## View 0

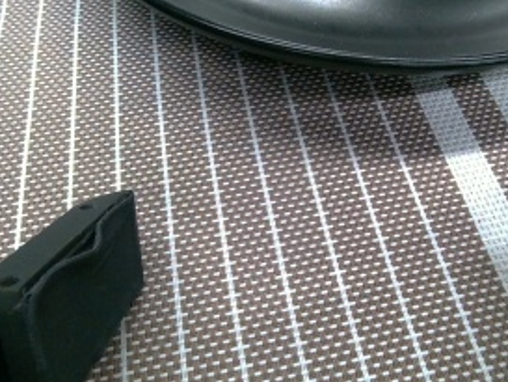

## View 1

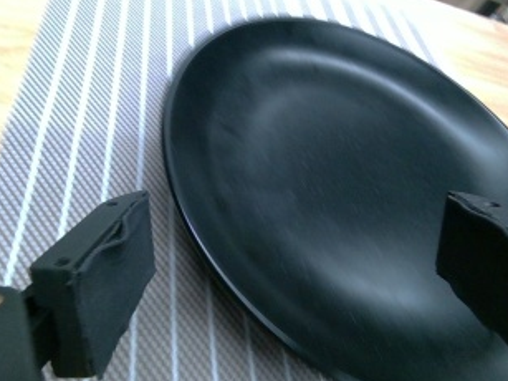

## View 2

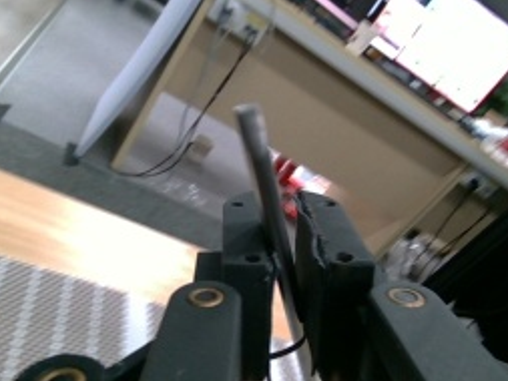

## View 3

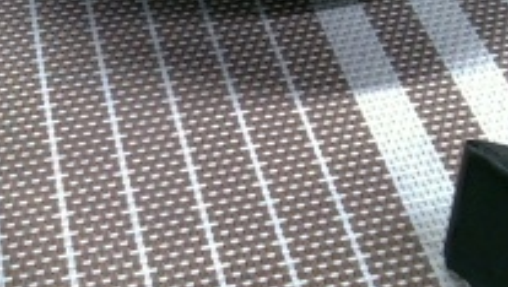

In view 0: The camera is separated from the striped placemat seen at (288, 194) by 107 millimetres.
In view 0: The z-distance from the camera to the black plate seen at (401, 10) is 127 millimetres.
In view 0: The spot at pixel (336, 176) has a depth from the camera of 108 millimetres.
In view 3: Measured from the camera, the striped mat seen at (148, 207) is 99 millimetres away.
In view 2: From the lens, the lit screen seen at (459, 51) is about 1813 millimetres away.
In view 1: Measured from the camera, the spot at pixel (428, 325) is 142 millimetres away.
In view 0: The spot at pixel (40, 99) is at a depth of 129 millimetres.
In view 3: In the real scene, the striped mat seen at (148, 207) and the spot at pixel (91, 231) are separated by 11 millimetres, point to point.
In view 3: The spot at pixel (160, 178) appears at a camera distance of 102 millimetres.
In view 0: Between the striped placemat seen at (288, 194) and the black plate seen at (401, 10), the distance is 74 millimetres.
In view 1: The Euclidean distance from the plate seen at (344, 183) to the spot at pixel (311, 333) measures 85 millimetres.
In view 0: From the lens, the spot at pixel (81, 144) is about 120 millimetres away.
